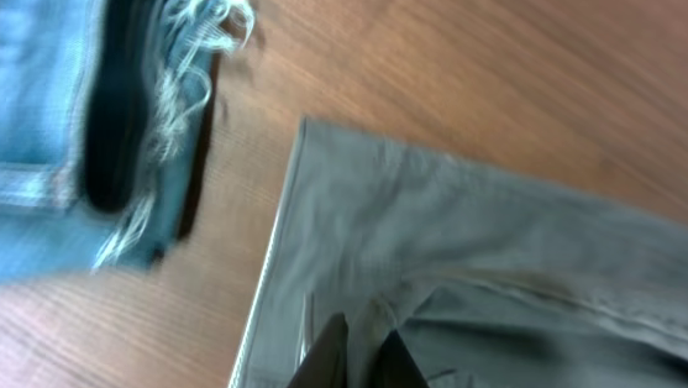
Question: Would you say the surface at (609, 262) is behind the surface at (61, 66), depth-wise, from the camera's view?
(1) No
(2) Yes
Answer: 2

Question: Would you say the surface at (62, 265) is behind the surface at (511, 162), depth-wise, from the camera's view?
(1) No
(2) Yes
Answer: 1

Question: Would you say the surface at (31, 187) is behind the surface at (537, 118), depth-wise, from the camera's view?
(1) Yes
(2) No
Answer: 2

